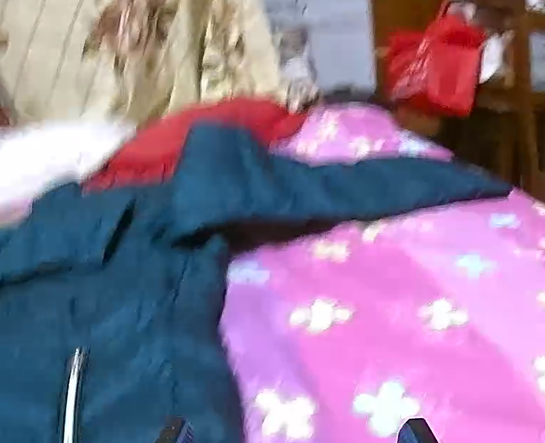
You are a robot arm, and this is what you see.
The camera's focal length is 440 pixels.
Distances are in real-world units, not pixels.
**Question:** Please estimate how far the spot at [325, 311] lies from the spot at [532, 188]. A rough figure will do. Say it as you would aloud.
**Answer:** Nine hundred eighty millimetres

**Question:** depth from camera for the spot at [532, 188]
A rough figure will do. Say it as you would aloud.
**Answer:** One thousand forty-one millimetres

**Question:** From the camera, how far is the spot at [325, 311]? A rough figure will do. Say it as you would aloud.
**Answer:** Three hundred thirty-three millimetres

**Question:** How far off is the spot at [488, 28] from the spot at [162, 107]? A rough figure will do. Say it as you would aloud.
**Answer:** Nine hundred thirty-eight millimetres

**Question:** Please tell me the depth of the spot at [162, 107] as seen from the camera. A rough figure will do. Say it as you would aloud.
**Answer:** One thousand one hundred fifty-six millimetres

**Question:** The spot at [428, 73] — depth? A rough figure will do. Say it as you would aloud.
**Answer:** One thousand one hundred sixteen millimetres

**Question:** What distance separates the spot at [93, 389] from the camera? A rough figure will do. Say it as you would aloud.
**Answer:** Two hundred forty-five millimetres

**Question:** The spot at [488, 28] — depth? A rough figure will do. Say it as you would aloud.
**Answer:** One thousand seventy-eight millimetres

